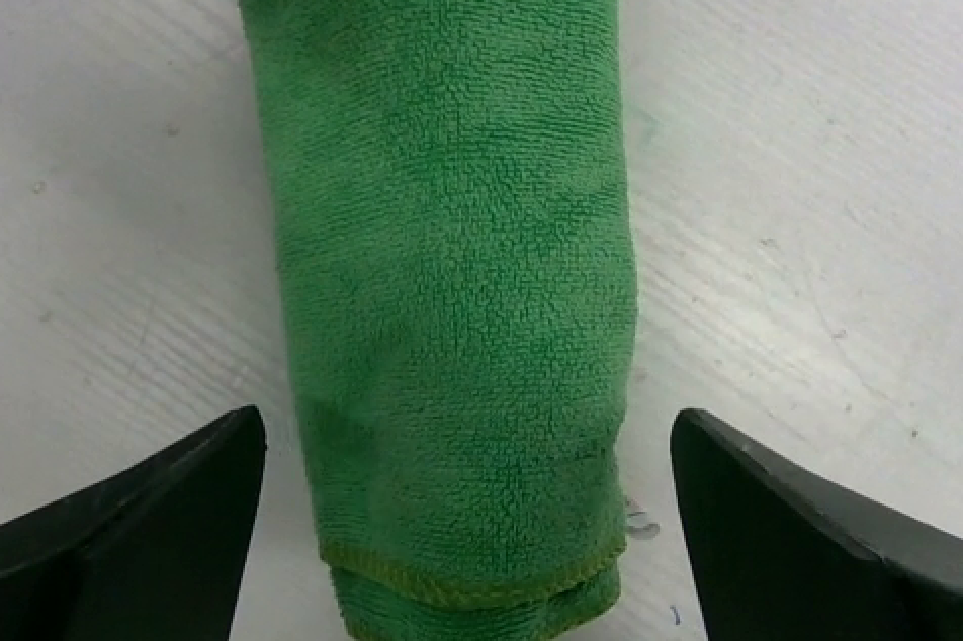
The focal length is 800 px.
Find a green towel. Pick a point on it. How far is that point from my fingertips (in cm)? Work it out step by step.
Where the fingertips would meet: pixel (466, 430), depth ≈ 14.9 cm
Green towel: pixel (438, 59), depth ≈ 13.5 cm
Forward = object depth - fingertip depth = 13.5 - 14.9 = -1.4 cm
Right of the fingertips ≈ -0.5 cm
Down from the fingertips ≈ -6.4 cm
Distance = sqrt(forward^2 + right^2 + down^2) = sqrt((-1.4)^2 + (-0.5)^2 + (-6.4)^2) = 6.6 cm
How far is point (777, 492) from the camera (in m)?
0.10
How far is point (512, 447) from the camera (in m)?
0.14
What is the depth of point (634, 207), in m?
0.20
